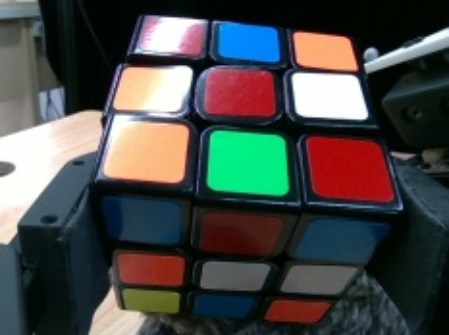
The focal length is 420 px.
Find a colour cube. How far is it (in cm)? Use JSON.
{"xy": [245, 197], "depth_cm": 7.8}
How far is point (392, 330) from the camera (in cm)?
13.5
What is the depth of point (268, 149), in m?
0.086
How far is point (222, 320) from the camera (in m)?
0.137
